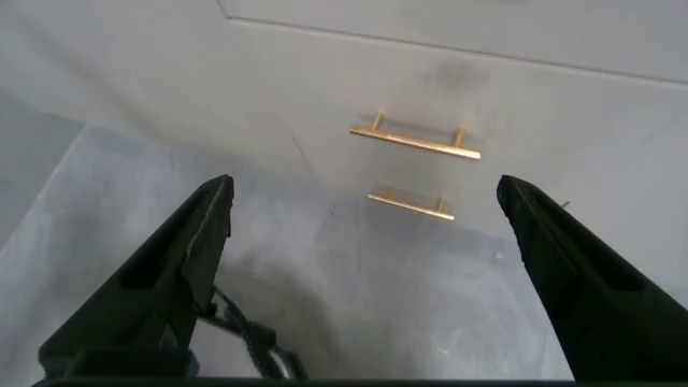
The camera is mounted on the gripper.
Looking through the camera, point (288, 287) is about 0.798 m away.
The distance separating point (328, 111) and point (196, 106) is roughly 0.267 m.
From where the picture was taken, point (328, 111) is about 0.482 m away.
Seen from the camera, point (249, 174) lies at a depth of 0.922 m.
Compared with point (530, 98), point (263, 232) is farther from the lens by 0.508 m.
